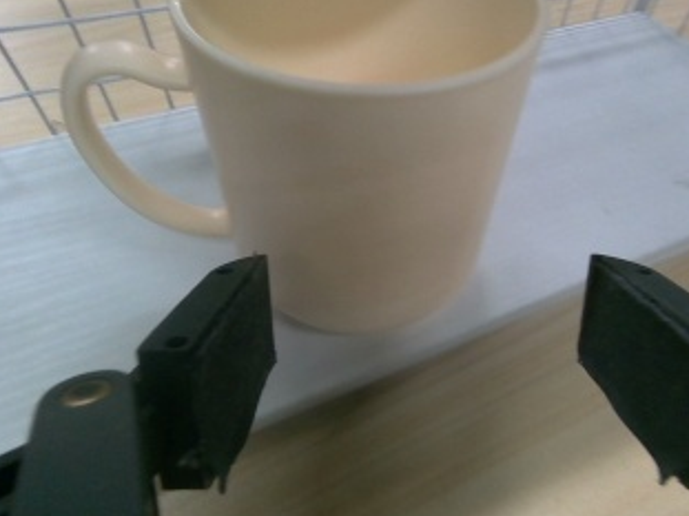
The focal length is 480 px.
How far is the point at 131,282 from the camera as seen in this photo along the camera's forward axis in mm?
170

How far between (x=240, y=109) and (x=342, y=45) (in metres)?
0.068

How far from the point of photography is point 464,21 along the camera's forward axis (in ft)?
0.439

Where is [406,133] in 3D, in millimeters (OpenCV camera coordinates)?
(12, -24, 93)

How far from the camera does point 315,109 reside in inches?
2.98

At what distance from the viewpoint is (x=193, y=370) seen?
0.223 feet

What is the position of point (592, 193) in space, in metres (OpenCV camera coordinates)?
(0.108, -0.028, 0.200)

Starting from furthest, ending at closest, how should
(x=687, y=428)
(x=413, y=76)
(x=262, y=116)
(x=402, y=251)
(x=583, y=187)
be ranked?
(x=583, y=187)
(x=413, y=76)
(x=402, y=251)
(x=262, y=116)
(x=687, y=428)

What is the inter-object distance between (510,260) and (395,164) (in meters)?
0.096

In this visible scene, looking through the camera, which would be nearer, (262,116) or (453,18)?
(262,116)

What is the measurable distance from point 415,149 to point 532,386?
4.15 inches

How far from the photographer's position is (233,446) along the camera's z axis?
79 mm

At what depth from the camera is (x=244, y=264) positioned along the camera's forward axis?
0.094 meters

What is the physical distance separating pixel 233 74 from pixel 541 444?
141 millimetres

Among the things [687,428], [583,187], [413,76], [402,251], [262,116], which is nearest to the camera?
[687,428]

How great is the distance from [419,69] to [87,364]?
0.450 feet

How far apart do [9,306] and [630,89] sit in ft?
0.989

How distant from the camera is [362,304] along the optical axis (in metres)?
0.141

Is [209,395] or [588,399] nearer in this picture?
[209,395]

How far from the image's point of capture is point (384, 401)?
15.9cm

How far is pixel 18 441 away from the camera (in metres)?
0.138

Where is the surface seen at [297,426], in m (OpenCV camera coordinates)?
(-0.015, 0.054, 0.154)

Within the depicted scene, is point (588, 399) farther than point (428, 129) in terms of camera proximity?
Yes
